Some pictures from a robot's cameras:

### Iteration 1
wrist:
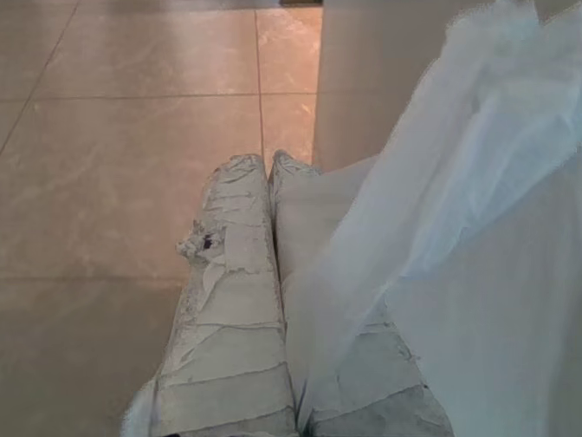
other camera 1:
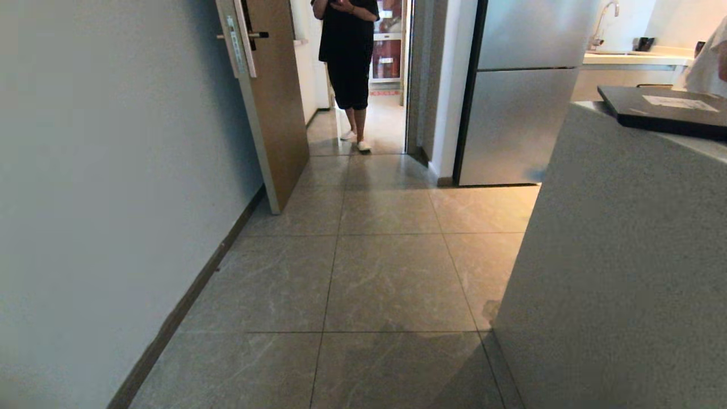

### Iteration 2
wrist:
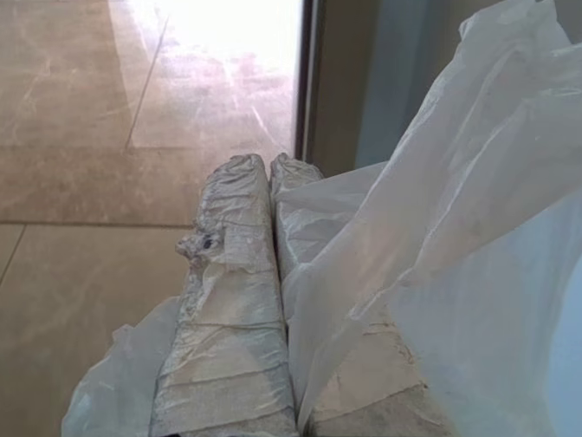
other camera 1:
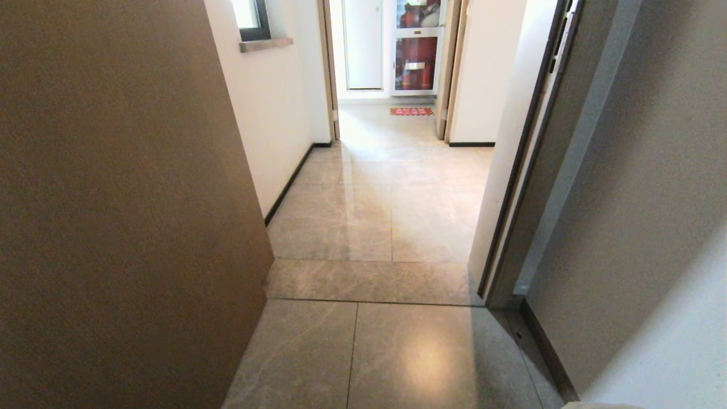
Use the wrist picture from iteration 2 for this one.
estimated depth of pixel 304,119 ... 0.93 m
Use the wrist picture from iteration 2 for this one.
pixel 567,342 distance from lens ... 0.45 m
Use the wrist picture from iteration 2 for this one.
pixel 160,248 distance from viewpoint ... 1.03 m
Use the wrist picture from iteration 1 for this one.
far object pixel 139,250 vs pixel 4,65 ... Pixel 4,65
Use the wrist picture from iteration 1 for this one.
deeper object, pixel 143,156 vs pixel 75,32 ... Pixel 75,32
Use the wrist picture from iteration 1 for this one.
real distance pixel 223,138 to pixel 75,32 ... 0.75 m
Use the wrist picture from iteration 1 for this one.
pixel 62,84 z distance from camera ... 1.45 m
